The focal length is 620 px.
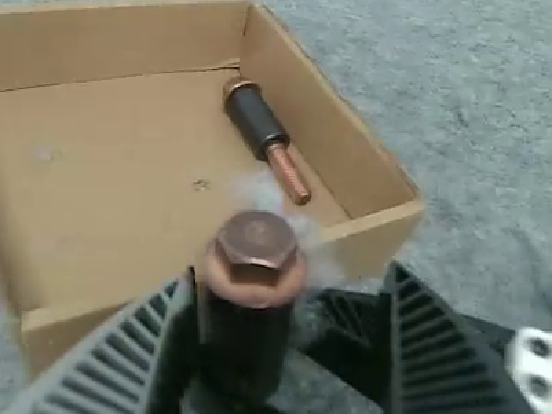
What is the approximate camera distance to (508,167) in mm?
356

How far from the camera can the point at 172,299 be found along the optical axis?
0.119 meters

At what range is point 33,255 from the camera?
25.9cm

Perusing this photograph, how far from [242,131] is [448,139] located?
0.125 m

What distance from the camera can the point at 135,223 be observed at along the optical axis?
0.924 feet

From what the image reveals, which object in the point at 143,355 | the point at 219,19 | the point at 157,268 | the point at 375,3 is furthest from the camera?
the point at 375,3

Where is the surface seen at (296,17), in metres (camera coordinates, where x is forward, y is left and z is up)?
(0.436, -0.014, 0.132)

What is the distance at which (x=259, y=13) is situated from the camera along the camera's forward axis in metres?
0.346

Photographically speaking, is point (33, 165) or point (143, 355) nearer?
point (143, 355)

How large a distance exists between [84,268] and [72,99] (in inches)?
4.38

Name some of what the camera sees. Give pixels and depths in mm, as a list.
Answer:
- black sleeve (242, 343): 126 mm

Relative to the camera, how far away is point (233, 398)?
5.35 inches

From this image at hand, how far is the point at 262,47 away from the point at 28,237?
0.543 ft

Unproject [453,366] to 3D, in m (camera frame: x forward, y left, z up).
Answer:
(0.098, -0.028, -0.025)

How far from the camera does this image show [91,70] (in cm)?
33.7

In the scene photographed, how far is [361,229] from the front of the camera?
0.781 feet

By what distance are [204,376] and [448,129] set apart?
0.277m

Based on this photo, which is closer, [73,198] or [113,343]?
[113,343]
